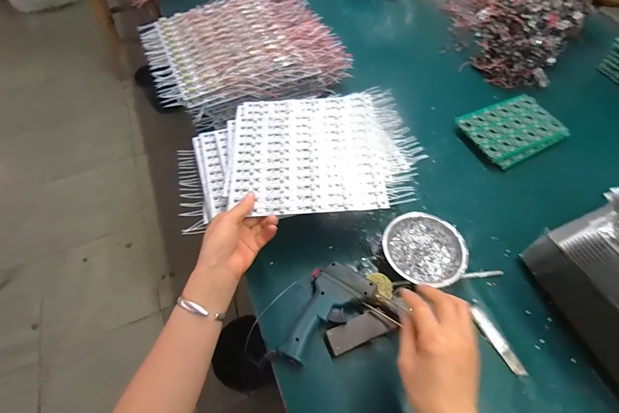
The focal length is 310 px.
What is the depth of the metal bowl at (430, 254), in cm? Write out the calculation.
Edges: (382, 248), (467, 248)
True size parallel to the image plane ≈ 13.9 cm
Size in pixels = 467 - 382 = 85 px
Distance = focal length × true size / size in pixels = 310 × 13.9 / 85 = 50.7 cm
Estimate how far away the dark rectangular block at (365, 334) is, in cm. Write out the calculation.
Edges: (329, 351), (391, 322)
True size parallel to the image plane ≈ 9.9 cm
Size in pixels = √((391 - 329)² + (351 - 322)²) = 68 px
Distance = focal length × true size / size in pixels = 310 × 9.9 / 68 = 45.1 cm
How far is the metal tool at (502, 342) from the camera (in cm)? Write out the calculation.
Edges: (471, 306), (526, 376)
True size parallel to the image plane ≈ 13.0 cm
Size in pixels = √((526 - 471)² + (376 - 306)²) = 89 px
Distance = focal length × true size / size in pixels = 310 × 13.0 / 89 = 45.3 cm
